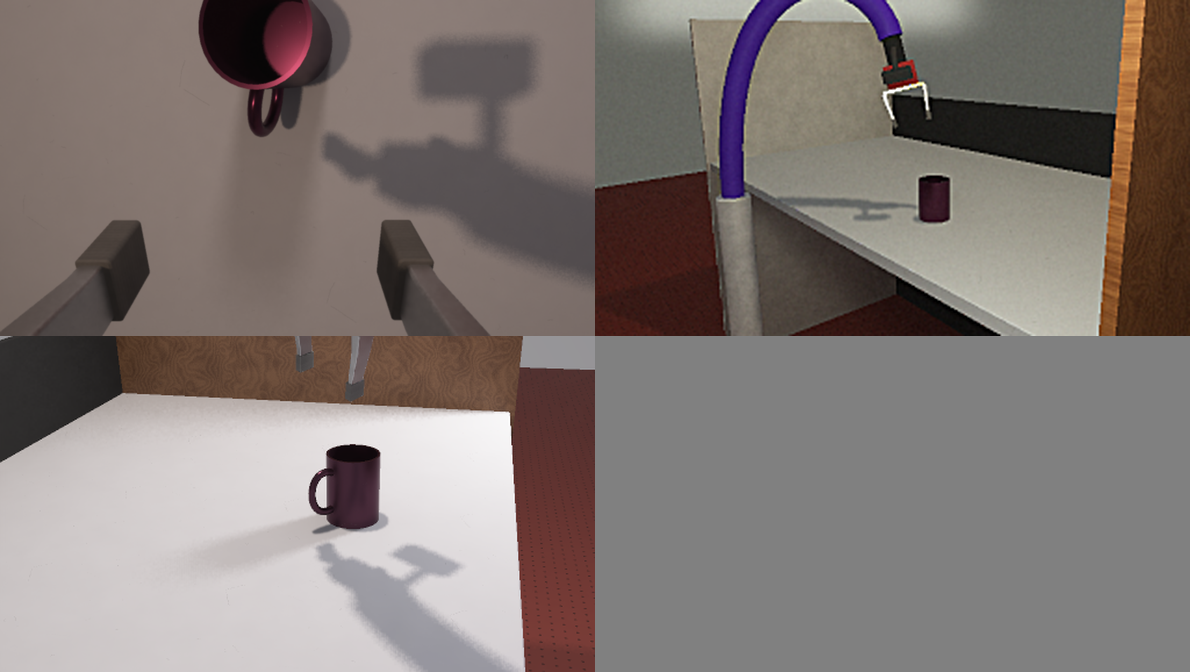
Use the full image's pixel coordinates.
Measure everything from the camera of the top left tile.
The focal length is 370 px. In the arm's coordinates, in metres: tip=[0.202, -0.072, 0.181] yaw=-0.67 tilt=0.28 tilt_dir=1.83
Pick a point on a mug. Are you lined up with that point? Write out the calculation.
Mug: pixel (264, 49)
Where the gripper would land: (336, 144)
Gap right in the image ≈ -0.063 m
Gap up in the image ≈ 0.081 m
Image right, in the arm's axes = (cos(yaw), sin(yaw)) = (cos(-0.67), sin(-0.67)) = (0.784, -0.621)
Image up, in the arm's axes = (-sin(yaw), cos(yaw)) = (0.621, 0.784)
Move = gap right * image right + gap up * image up = -0.063 * (0.784, -0.621) + 0.081 * (0.621, 0.784) = (0.001, 0.103) m
Target = tip + move = (0.202, -0.072) + (0.001, 0.103) = (0.203, 0.031) m
Length of the move = sqrt(0.001^2 + 0.103^2) = 0.103 m
Lined up (within 0.02 m)? 0.103 >= 0.02, so no
